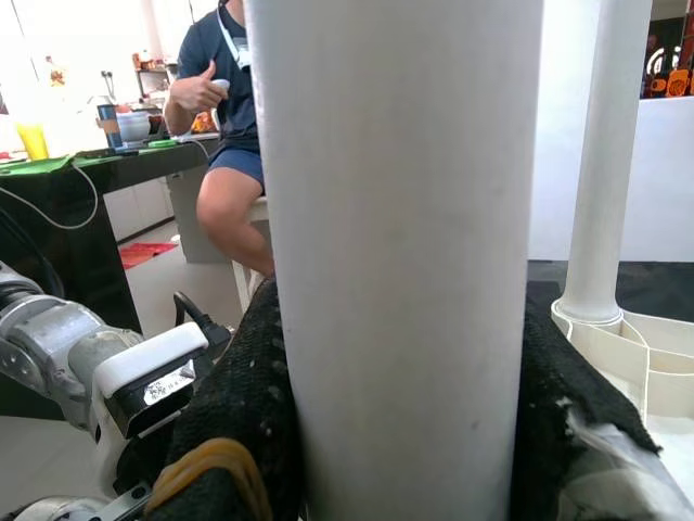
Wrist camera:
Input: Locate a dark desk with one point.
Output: (90,170)
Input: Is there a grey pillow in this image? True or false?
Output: False.
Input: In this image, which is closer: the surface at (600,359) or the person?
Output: The surface at (600,359).
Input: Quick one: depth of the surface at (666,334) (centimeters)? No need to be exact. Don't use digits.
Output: Thirty-five centimetres.
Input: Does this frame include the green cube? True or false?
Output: False.
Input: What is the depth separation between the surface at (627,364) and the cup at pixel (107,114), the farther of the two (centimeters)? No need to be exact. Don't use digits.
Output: Seventy-nine centimetres.
